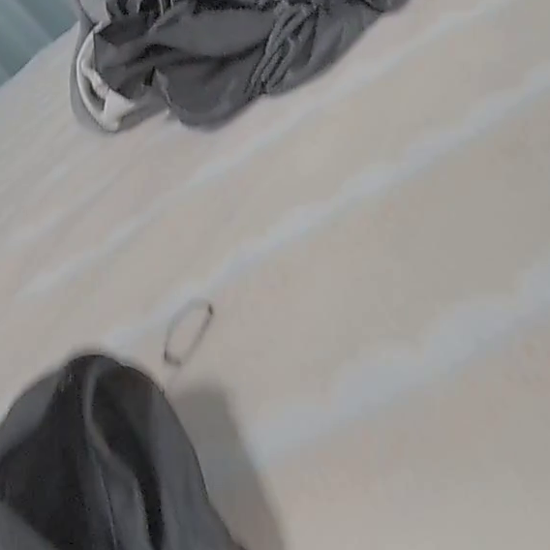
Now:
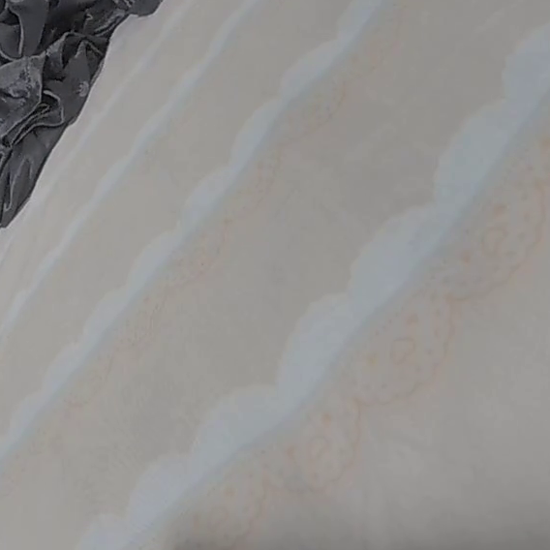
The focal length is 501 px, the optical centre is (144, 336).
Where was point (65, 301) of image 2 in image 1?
[519, 189]
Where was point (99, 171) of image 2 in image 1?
[513, 63]
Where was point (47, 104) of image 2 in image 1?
out of view
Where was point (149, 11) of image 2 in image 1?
out of view
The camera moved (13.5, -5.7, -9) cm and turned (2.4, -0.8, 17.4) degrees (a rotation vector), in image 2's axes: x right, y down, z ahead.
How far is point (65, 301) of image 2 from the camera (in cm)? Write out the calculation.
Match in image 1: (519, 189)
Lens distortion: too large to triangulate
Depth ≈ 22.1 cm
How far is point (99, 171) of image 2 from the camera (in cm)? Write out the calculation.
Match in image 1: (513, 63)
Lens distortion: too large to triangulate
Depth ≈ 25.1 cm
